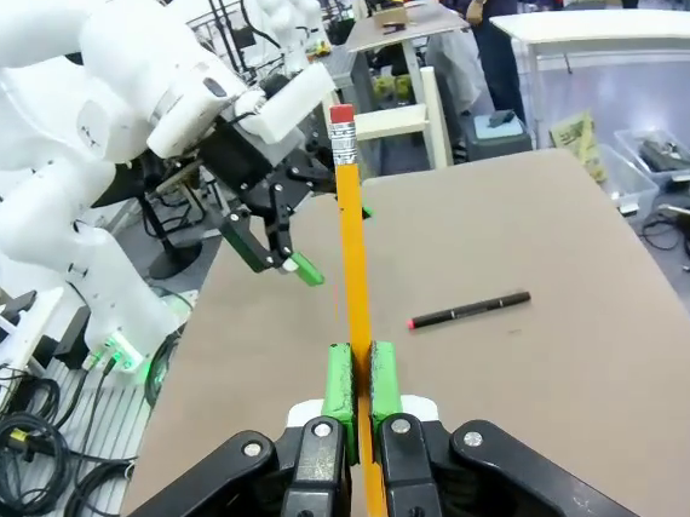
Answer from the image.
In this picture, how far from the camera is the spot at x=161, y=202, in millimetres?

About 2815 millimetres

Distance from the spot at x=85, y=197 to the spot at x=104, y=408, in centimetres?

About 36.1 centimetres

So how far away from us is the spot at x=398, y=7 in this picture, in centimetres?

About 192.7 centimetres

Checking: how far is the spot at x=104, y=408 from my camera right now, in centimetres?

About 66.0 centimetres

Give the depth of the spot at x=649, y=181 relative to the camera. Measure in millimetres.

About 1626 millimetres

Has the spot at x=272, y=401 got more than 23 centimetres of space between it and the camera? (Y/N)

Y

